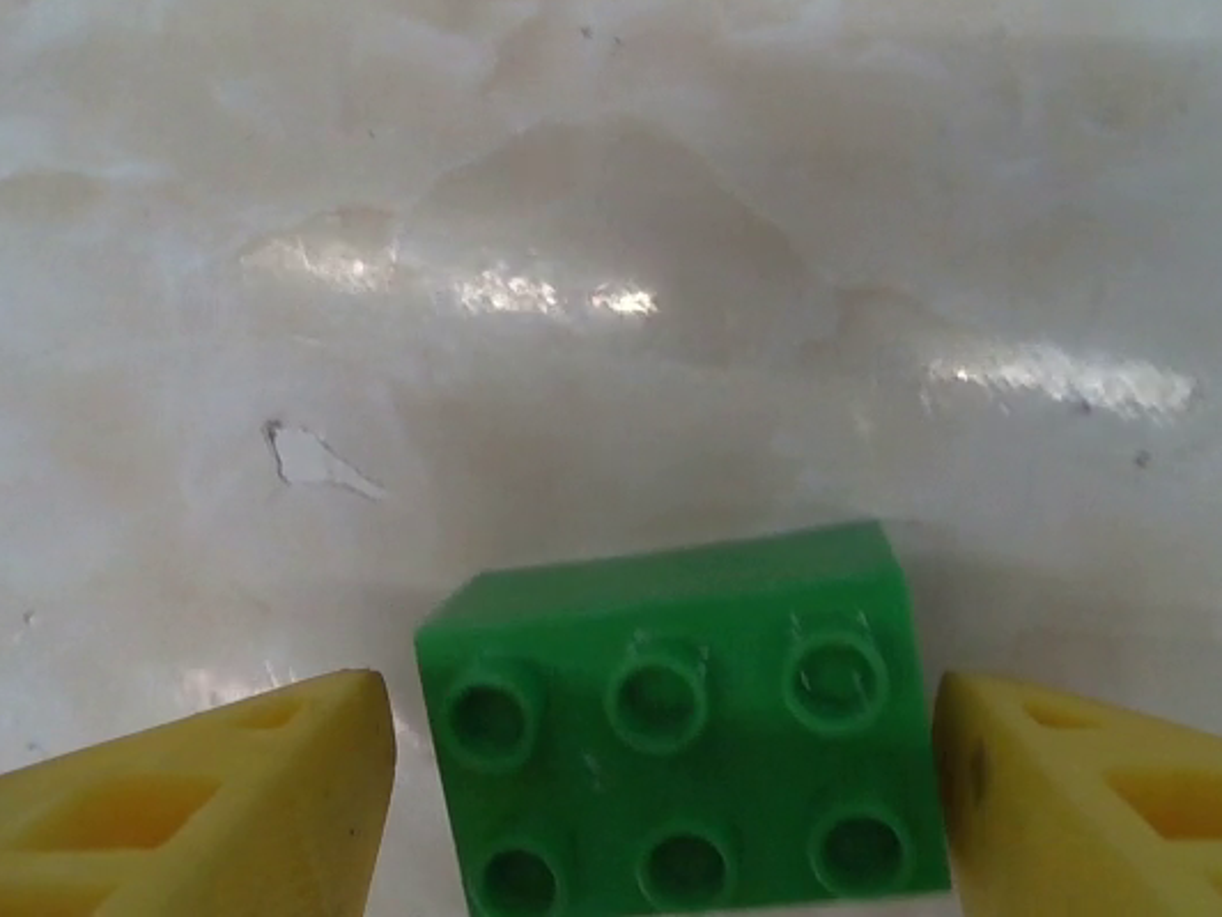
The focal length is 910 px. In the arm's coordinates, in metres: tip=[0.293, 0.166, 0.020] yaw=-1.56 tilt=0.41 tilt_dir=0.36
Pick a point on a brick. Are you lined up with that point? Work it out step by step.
Brick: pixel (681, 757)
Where the gripper would land: (663, 716)
Gap right in the image ≈ 0.003 m
Gap up in the image ≈ 0.001 m
Image right, in the arm's axes = (cos(yaw), sin(yaw)) = (cos(-1.56), sin(-1.56)) = (0.011, -1.000)
Image up, in the arm's axes = (-sin(yaw), cos(yaw)) = (1.000, 0.011)
Move = gap right * image right + gap up * image up = 0.003 * (0.011, -1.000) + 0.001 * (1.000, 0.011) = (0.001, -0.003) m
New position = tip + move = (0.293, 0.166) + (0.001, -0.003) = (0.294, 0.163) m
Distance to move = sqrt(0.001^2 + (-0.003)^2) = 0.003 m
Lined up (within 0.02 m)? 0.003 < 0.02, so yes
